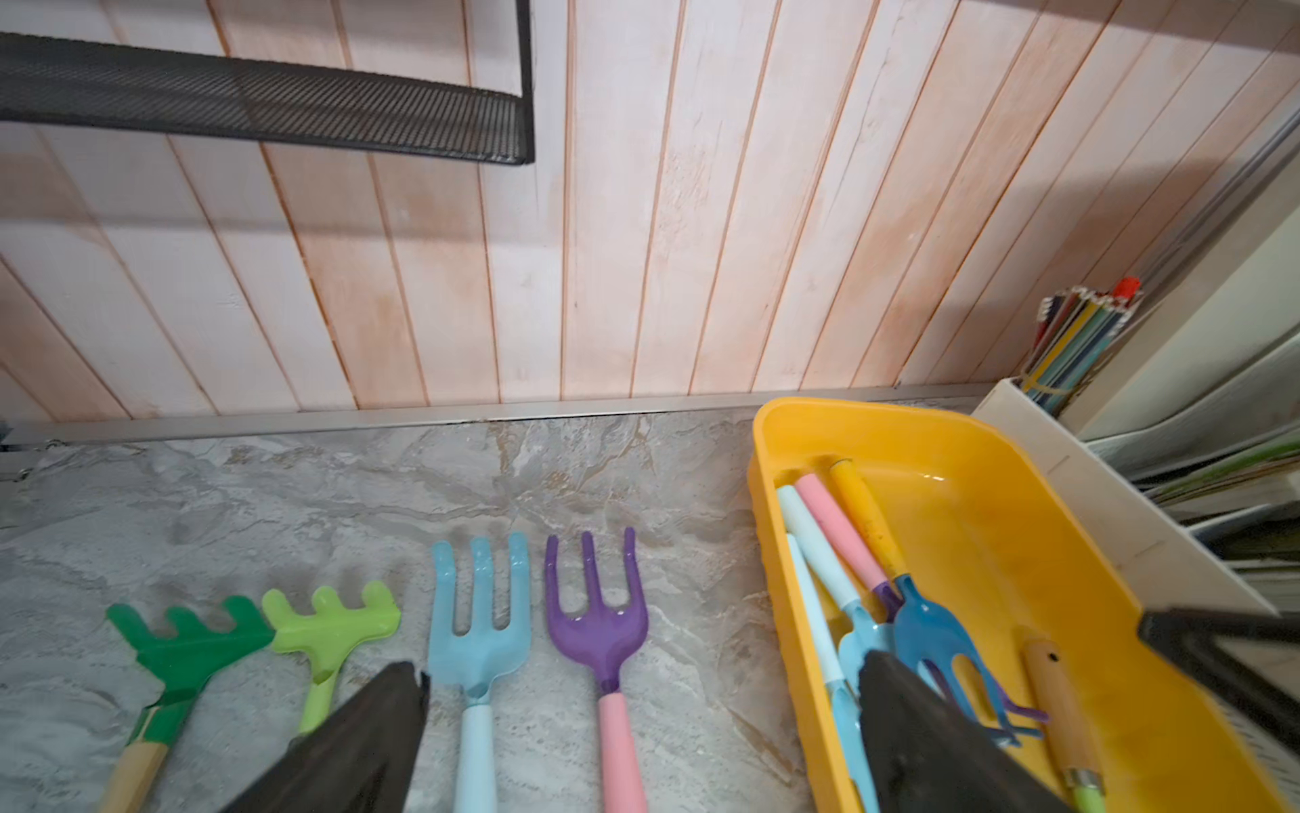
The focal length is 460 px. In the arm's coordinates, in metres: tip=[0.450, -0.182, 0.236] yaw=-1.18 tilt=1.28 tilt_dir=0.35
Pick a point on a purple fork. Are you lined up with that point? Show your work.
Purple fork: at (598, 626)
Where the gripper would land if lowered straight down: below the picture
Offset right in the picture ≈ -0.003 m
Offset up in the picture ≈ 0.095 m
Picture right, in the arm's axes = (cos(yaw), sin(yaw)) = (cos(-1.18), sin(-1.18)) = (0.381, -0.925)
Picture up, in the arm's axes = (-sin(yaw), cos(yaw)) = (0.925, 0.381)
Move = offset right * picture right + offset up * picture up = -0.003 * (0.381, -0.925) + 0.095 * (0.925, 0.381) = (0.087, 0.039) m
New position = tip + move = (0.450, -0.182) + (0.087, 0.039) = (0.537, -0.143) m
Length of the move = sqrt(0.087^2 + 0.039^2) = 0.095 m
Lined up (within 0.02 m)? 0.095 >= 0.02, so no
